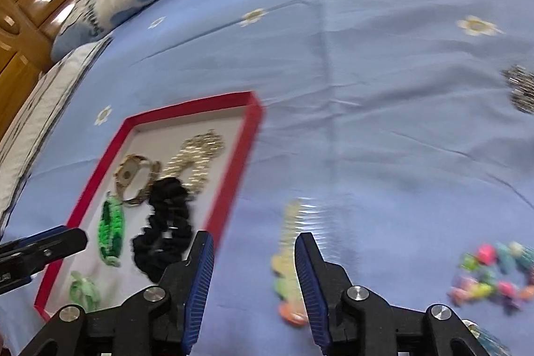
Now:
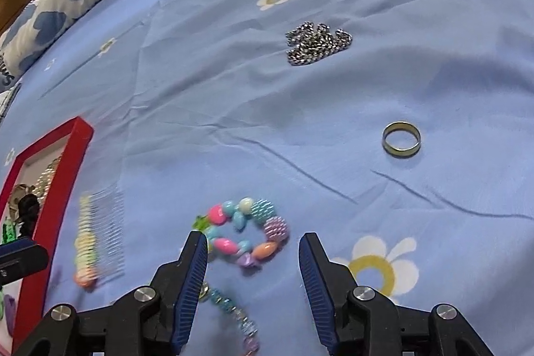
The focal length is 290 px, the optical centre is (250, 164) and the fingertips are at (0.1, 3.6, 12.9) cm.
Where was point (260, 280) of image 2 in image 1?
[520, 320]
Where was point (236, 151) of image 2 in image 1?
[492, 189]
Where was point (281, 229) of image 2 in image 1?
out of view
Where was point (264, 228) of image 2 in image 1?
[529, 273]
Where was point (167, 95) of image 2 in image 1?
[385, 99]
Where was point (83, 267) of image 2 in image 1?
[296, 298]
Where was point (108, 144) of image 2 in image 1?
[298, 137]
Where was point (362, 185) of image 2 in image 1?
out of view
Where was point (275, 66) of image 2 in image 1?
[502, 106]
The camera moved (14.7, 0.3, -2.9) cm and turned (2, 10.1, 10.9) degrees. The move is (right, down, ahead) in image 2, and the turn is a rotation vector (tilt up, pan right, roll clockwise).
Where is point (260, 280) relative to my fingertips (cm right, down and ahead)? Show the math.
In image 1: (520, 320)
Lens distortion: too large to triangulate
Depth ≈ 14.4 cm
Right of the camera ≈ 0.5 cm
Down from the camera ≈ 6.1 cm
From the fingertips = (right, down, depth) - fingertips = (0.5, 6.1, 14.4) - (0.1, 3.6, 12.9) = (0.4, 2.5, 1.5) cm
Would closing now pinch that exact spot? no
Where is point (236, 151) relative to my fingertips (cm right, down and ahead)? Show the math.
In image 1: (492, 189)
Lens distortion: too large to triangulate
Depth ≈ 19.9 cm
Right of the camera = (x - centre x) * depth / focal length = (236 - 250) * 19.9 / 290 = -1.0 cm
Down from the camera = (y - centre y) * depth / focal length = (151 - 164) * 19.9 / 290 = -0.9 cm
From the fingertips = (right, down, depth) - fingertips = (-1.0, -0.9, 19.9) - (0.1, 3.6, 12.9) = (-1.1, -4.5, 7.0) cm
Would closing now pinch that exact spot? no
